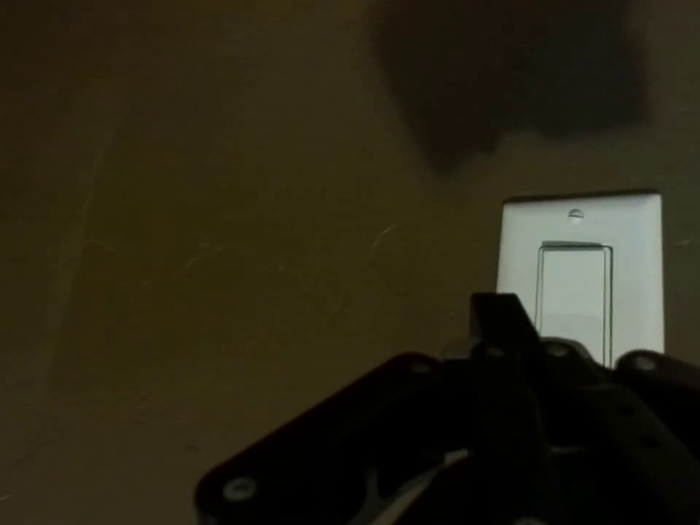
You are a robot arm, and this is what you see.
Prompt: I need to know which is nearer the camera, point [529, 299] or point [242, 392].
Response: Point [529, 299] is closest.

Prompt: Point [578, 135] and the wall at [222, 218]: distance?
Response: 228 mm or so.

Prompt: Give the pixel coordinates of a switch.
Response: [574, 284]

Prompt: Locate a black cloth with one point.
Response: I don't see a black cloth.

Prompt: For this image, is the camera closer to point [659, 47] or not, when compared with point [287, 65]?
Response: yes

